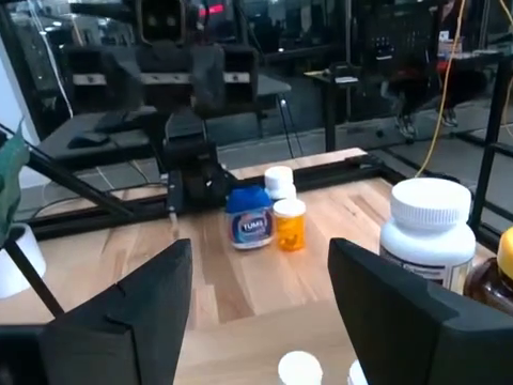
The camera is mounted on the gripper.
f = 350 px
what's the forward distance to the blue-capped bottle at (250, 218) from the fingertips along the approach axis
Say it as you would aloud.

thirty-five centimetres

